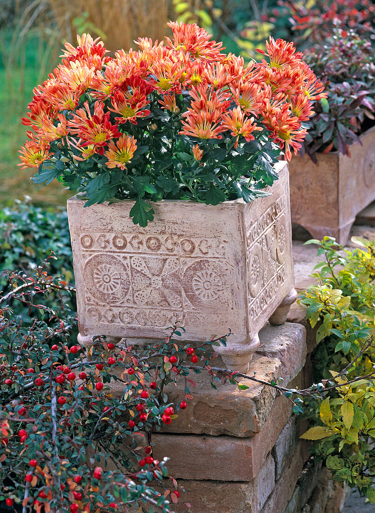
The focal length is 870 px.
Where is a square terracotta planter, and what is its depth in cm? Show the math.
Location: (186, 270)
Endpoints: (75, 273), (292, 265)
Apparent size = √((292 − 75)² + (273 − 265)²) = 217 px
True size ≈ 28.3 cm
Distance = focal length × true size ÷ apparent size = 870 × 28.3 ÷ 217 = 113.5 cm
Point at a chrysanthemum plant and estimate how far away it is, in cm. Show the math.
Location: (167, 121)
Endpoints: (28, 133), (323, 96)
Apparent size = √((323 − 28)² + (133 − 96)²) = 297 px
True size ≈ 36.6 cm
Distance = focal length × true size ÷ apparent size = 870 × 36.6 ÷ 297 = 107.2 cm
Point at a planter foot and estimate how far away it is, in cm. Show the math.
Location: (242, 358)
Endpoints: (228, 369), (259, 342)
Apparent size = √((259 − 228)² + (369 − 342)²) = 41 px
True size ≈ 5.4 cm
Distance = focal length × true size ÷ apparent size = 870 × 5.4 ÷ 41 = 114.6 cm
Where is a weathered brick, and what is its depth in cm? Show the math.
Location: (285, 446)
Endpoints: (276, 478), (294, 417)
Apparent size = √((294 − 276)² + (478 − 417)²) = 64 px
True size ≈ 9.6 cm
Distance = focal length × true size ÷ apparent size = 870 × 9.6 ÷ 64 = 130.5 cm
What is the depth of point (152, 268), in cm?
113.9
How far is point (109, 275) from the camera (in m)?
1.162
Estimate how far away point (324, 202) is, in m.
1.655
